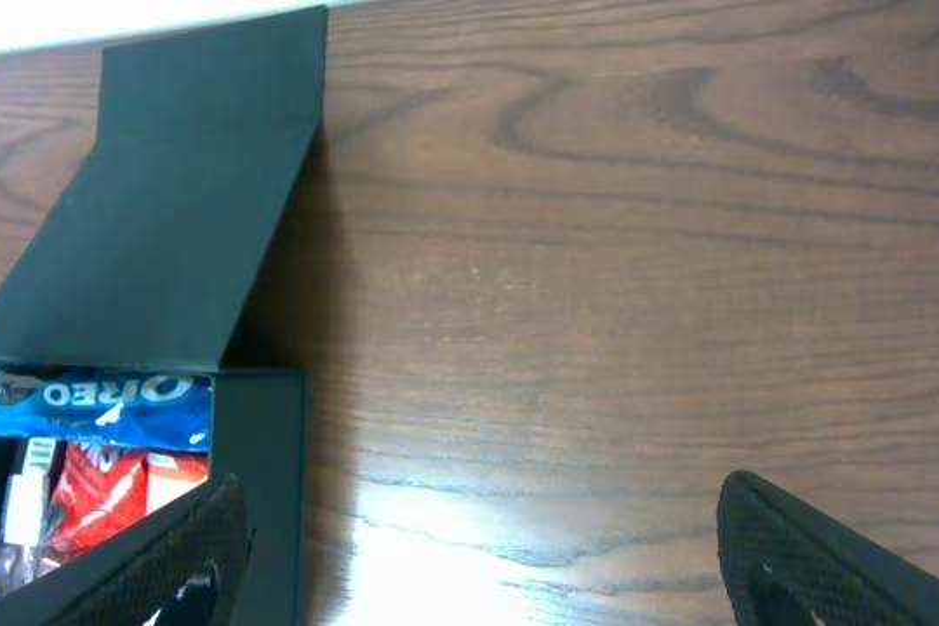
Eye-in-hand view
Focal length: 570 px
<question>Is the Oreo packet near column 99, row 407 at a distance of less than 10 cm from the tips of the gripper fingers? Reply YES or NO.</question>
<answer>NO</answer>
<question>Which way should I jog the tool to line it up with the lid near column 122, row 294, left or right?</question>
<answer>Left.</answer>
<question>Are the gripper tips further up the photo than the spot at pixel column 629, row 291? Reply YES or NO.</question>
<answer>NO.</answer>
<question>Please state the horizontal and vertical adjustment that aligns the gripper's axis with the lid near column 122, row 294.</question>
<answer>Move 209 mm left and 58 mm down.</answer>
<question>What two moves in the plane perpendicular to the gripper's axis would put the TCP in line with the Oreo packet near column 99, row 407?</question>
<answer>It's 213 mm left and 110 mm down.</answer>
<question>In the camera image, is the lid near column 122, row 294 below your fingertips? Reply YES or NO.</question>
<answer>NO.</answer>
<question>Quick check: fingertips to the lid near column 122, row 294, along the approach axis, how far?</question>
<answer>230 mm ahead.</answer>
